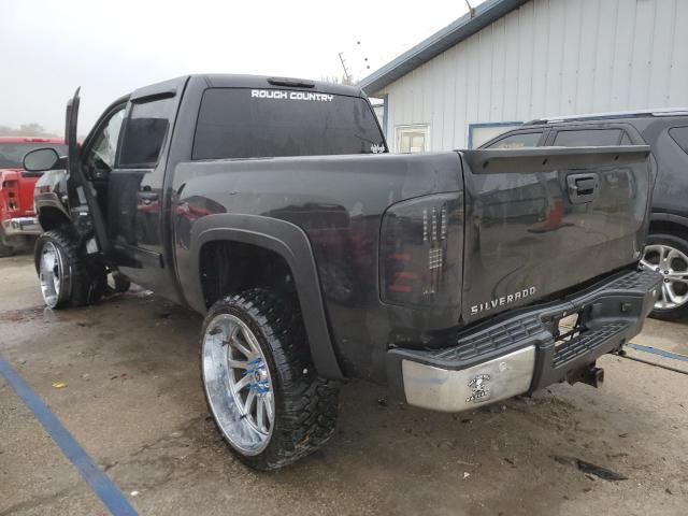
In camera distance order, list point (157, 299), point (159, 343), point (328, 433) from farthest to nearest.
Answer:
point (157, 299) > point (159, 343) > point (328, 433)

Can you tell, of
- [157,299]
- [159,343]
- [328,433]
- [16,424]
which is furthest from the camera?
[157,299]

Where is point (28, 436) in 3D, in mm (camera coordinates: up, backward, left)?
(-982, -3002, 1731)

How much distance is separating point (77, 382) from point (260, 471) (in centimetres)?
181

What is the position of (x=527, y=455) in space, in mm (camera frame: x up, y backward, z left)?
(-1012, -2807, -940)

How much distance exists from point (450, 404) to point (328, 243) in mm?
757

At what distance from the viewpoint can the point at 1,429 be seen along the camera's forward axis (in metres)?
3.09

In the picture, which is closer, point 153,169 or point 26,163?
point 153,169

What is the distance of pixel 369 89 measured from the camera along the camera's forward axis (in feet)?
38.6

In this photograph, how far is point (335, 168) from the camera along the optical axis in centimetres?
217

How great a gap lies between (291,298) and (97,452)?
133 cm

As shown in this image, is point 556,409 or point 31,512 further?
point 556,409

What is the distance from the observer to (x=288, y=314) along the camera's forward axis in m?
2.55

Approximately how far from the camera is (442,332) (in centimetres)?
196

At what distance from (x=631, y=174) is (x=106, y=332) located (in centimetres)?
419

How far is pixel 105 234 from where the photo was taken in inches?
169

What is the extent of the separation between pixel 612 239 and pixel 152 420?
270cm

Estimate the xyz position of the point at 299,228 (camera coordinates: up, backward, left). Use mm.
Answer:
(122, -2262, 184)

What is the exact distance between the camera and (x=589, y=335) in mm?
2484

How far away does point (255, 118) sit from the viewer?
11.8 ft

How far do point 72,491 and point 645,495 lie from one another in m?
2.61

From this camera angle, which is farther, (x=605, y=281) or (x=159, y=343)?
(x=159, y=343)

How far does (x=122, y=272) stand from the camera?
4.28 metres
